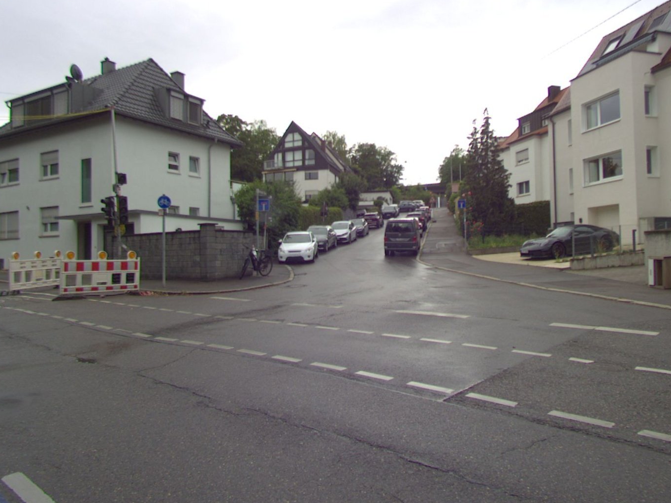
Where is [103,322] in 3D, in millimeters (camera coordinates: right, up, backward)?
(-4694, -1389, -10267)

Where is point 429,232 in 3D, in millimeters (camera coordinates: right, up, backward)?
(8406, 1673, -43418)

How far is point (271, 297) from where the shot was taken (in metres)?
14.0

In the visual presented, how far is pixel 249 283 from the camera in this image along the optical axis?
1738cm

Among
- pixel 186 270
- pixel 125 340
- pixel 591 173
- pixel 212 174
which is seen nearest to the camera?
pixel 186 270

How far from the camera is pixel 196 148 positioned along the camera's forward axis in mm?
28642

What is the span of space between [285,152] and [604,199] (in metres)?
50.4

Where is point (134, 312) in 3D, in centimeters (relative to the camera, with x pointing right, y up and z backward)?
(-455, -134, -1146)

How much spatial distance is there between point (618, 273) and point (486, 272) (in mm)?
4483

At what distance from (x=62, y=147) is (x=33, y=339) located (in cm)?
2114

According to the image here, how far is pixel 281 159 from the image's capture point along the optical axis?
70.2m

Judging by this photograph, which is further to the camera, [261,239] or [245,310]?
[261,239]

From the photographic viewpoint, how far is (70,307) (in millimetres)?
13006

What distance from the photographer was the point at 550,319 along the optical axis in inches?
329

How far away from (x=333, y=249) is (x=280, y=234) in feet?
20.1

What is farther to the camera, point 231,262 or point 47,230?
point 47,230

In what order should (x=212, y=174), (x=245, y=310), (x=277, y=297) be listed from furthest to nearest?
(x=212, y=174)
(x=277, y=297)
(x=245, y=310)

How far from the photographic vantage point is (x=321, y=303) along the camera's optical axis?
40.2 feet

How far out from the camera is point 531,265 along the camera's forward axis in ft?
63.9

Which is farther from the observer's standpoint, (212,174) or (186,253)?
(212,174)

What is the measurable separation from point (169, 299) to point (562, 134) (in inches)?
1050

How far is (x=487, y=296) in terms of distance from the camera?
12060mm

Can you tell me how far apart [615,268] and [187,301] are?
562 inches
